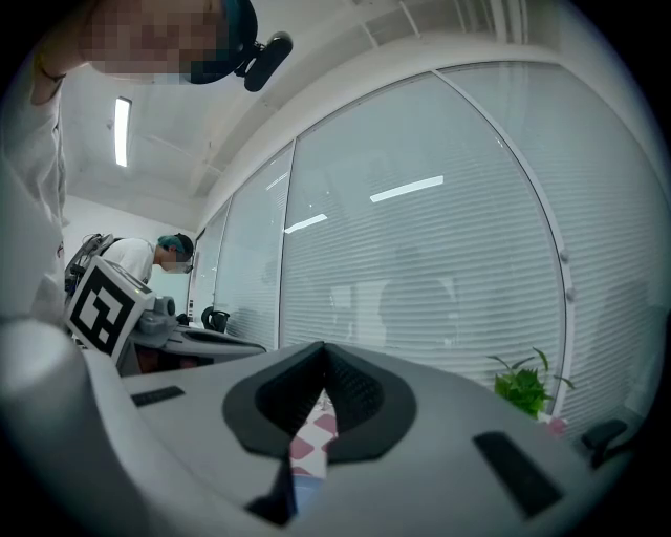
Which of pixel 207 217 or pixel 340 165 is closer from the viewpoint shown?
pixel 340 165

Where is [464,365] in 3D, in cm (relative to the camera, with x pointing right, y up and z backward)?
(38.0, -27.5, -31.9)

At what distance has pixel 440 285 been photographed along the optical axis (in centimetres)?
40.4

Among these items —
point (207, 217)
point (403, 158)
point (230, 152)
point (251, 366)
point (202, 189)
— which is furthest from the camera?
point (202, 189)

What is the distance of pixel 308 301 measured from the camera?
671mm

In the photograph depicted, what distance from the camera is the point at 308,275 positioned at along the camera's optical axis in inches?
27.37

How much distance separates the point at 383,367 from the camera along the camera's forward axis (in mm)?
70

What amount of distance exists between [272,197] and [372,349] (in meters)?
1.07

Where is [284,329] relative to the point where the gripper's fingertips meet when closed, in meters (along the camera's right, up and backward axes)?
(-0.210, -0.251, -0.617)

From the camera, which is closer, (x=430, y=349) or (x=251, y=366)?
(x=251, y=366)

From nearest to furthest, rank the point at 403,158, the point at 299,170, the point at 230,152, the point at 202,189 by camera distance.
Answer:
1. the point at 403,158
2. the point at 299,170
3. the point at 230,152
4. the point at 202,189

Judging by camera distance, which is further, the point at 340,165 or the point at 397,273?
the point at 340,165

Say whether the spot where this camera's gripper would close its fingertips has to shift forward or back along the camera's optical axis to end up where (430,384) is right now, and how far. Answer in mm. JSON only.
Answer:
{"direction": "back", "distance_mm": 55}

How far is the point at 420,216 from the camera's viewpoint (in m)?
0.46

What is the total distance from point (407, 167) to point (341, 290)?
1.765 feet

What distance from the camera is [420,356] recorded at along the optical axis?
15.64 inches

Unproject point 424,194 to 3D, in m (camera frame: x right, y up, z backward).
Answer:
(0.322, 0.248, -0.464)

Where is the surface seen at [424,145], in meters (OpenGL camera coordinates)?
(0.374, 0.483, -0.478)

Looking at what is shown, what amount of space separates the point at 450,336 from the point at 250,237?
1247 millimetres

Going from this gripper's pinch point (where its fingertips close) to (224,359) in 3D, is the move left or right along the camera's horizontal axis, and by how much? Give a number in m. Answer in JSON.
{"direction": "left", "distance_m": 0.087}

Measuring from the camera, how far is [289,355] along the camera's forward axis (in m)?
0.09

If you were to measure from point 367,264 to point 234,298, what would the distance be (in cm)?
104.4

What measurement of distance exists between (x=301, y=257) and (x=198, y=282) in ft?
7.08

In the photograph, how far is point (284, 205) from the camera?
88.5 cm

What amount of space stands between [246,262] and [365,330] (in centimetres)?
92.4

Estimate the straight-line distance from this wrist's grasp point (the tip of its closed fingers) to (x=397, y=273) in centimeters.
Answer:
44.1

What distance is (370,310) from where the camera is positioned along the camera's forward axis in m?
0.52
